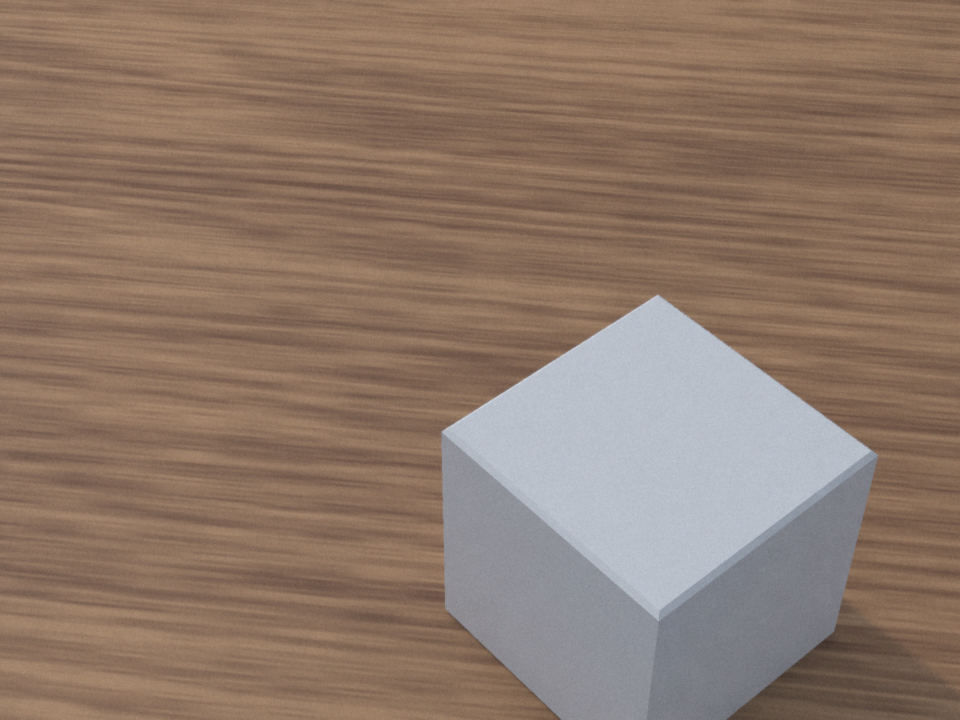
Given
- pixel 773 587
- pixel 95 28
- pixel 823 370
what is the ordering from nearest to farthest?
1. pixel 773 587
2. pixel 823 370
3. pixel 95 28

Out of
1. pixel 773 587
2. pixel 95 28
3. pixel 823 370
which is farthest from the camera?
pixel 95 28

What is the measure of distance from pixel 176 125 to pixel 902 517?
20.6 centimetres

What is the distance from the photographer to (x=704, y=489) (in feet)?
0.919

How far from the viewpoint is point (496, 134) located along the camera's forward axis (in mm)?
430

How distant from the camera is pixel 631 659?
0.276 m

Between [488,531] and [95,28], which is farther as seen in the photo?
[95,28]

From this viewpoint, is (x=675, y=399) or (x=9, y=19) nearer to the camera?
(x=675, y=399)

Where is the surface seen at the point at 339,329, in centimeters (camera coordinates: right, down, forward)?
(-3.1, -0.7, 38.1)

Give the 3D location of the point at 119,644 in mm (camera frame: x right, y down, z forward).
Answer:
(-68, 53, 321)

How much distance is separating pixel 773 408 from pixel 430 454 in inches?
3.44

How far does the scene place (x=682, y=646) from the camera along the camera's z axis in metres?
0.275

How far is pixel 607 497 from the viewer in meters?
0.279

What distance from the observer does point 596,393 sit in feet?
0.969

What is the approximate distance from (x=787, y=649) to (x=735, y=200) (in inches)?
5.39

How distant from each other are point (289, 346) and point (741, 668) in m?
0.130

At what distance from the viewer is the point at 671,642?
0.271m

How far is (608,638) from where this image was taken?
10.97 inches

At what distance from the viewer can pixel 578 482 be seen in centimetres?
28.1

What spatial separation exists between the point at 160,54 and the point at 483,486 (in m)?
0.213

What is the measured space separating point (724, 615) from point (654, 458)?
0.028m

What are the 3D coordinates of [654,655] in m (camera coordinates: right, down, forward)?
(0.027, 0.046, 0.269)

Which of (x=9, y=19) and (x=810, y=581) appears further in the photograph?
(x=9, y=19)
